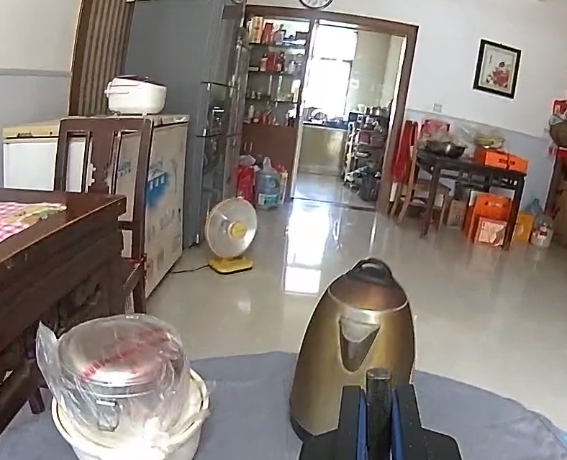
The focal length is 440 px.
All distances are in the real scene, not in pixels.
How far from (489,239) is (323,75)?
8.051 feet

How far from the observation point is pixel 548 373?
174.0 cm

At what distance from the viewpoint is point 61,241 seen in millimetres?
645

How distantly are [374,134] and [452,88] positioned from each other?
98.6 centimetres

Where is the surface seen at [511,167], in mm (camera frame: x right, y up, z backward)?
(2049, 621, -3650)

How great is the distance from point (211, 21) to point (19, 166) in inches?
62.83

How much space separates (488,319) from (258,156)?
291.4 centimetres

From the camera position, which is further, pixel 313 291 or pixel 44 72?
pixel 313 291

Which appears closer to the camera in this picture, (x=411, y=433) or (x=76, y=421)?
(x=411, y=433)

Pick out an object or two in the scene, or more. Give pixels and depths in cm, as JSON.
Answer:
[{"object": "brass kettle", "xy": [354, 359], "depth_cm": 46.1}]

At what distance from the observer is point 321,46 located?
449.0cm

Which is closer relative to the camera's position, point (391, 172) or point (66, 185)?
point (66, 185)

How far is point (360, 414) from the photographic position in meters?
0.11

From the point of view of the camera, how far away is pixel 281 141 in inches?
179.74

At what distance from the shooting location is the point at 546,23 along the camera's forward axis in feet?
12.62

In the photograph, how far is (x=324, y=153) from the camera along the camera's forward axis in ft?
16.12

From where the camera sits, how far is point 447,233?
4.04 m

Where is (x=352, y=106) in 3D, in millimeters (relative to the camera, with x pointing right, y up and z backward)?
(708, 1365, -4674)
